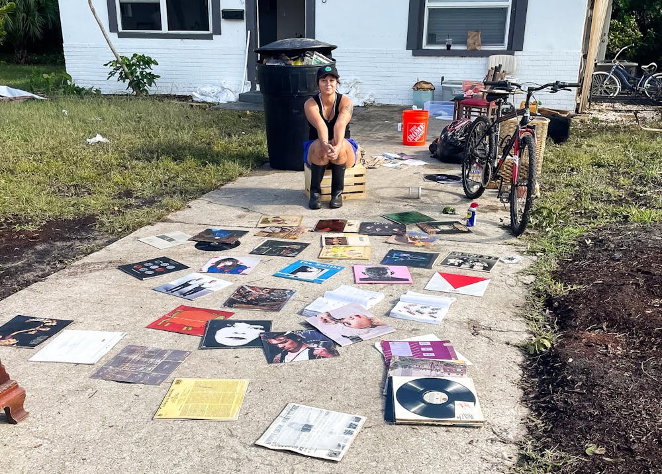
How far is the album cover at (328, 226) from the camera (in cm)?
499.0
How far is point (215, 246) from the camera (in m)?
4.562
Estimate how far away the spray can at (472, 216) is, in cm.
498.0
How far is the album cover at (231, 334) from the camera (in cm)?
318.9
